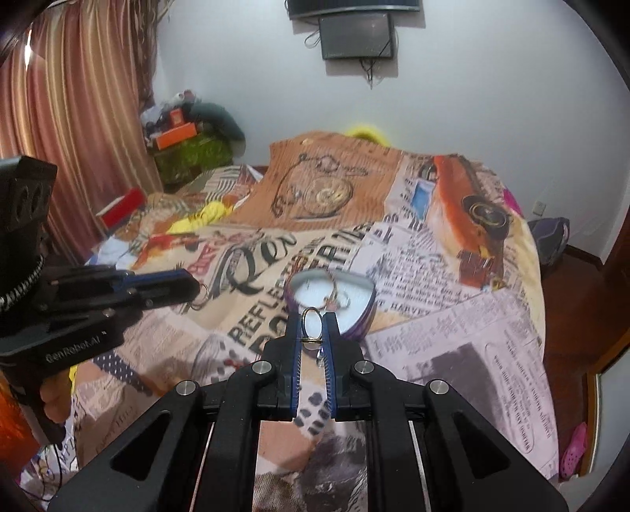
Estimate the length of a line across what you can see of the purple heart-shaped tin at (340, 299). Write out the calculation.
Actual span ≈ 9.7 cm
Endpoints: (291, 278), (372, 314)
Span in pixels = √((372 − 291)² + (314 − 278)²) = 89 px
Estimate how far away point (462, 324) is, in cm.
22.7
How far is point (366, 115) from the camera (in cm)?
120.4
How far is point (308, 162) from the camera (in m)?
0.639
